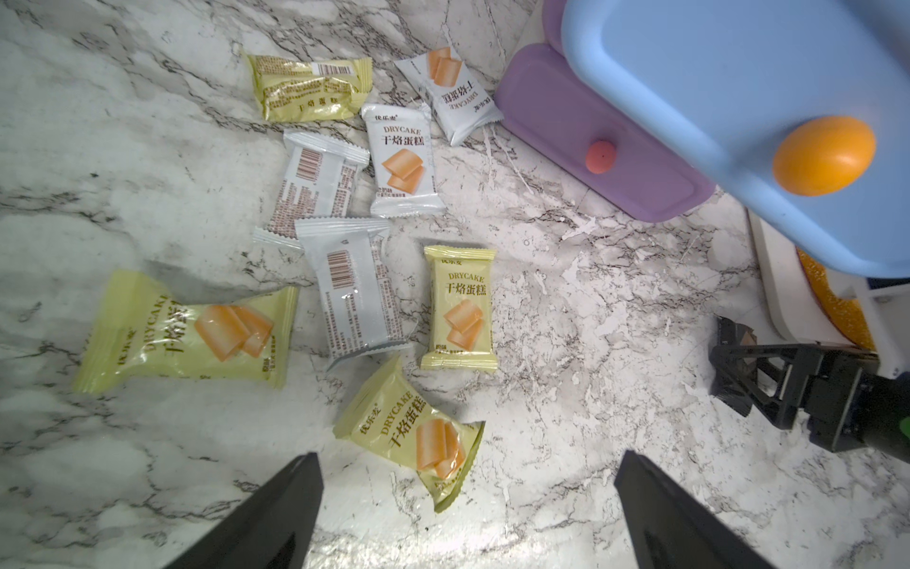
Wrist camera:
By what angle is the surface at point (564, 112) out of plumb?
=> roughly 3 deg
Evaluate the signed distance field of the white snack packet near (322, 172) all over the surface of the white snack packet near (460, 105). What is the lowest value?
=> roughly 0.061m
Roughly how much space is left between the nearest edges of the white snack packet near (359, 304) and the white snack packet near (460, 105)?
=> roughly 0.086m
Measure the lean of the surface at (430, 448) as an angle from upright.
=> roughly 74 deg
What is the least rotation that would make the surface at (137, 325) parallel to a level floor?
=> roughly 27 deg
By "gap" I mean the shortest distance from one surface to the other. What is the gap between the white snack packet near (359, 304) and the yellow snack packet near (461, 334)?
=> roughly 0.015m
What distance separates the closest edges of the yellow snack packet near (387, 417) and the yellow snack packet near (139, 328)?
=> roughly 0.036m
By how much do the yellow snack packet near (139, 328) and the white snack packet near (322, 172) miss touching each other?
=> roughly 0.023m
